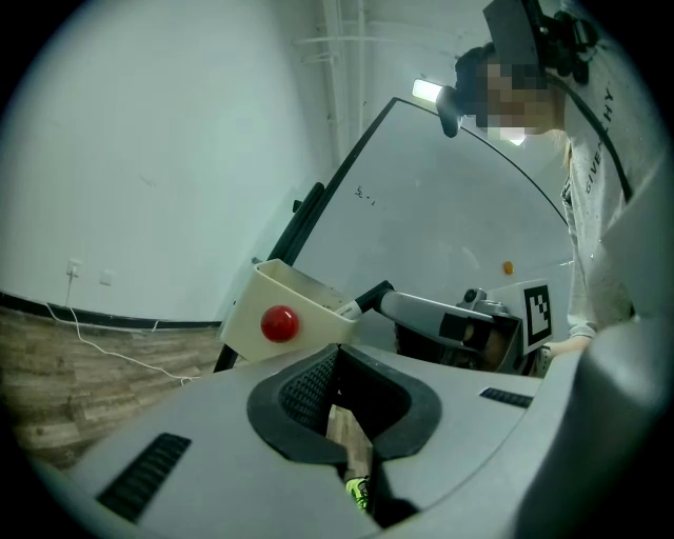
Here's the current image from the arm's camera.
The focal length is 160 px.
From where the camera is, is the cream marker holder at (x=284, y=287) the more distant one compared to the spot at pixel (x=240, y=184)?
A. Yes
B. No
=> B
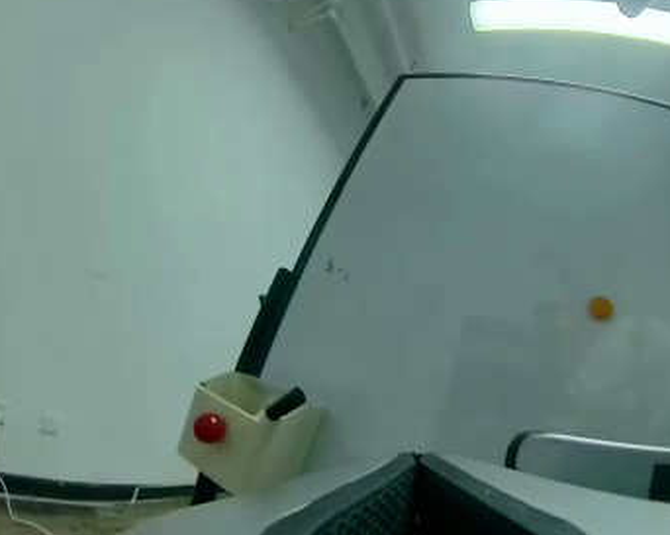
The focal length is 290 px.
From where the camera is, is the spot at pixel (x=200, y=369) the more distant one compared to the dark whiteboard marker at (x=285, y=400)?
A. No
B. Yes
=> B
